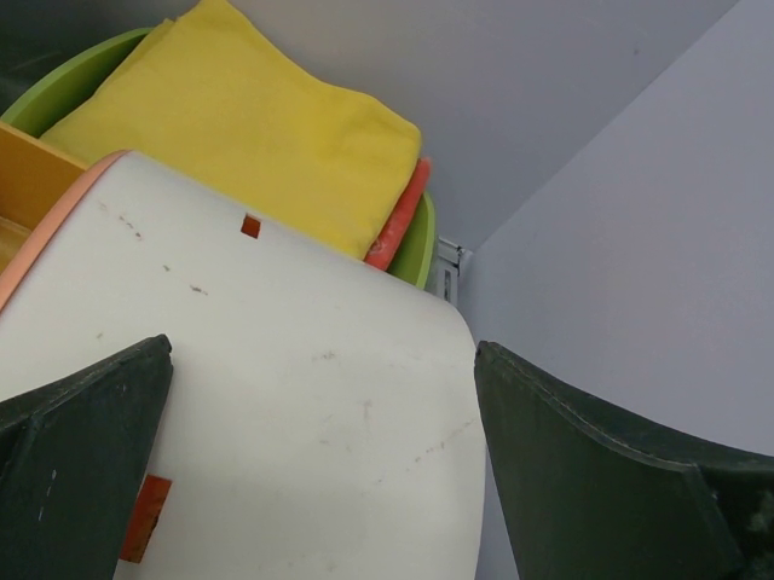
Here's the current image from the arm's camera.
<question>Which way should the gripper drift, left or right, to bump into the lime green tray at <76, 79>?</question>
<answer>left</answer>
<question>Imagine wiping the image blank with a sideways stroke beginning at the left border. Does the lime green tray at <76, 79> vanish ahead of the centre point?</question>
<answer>yes</answer>
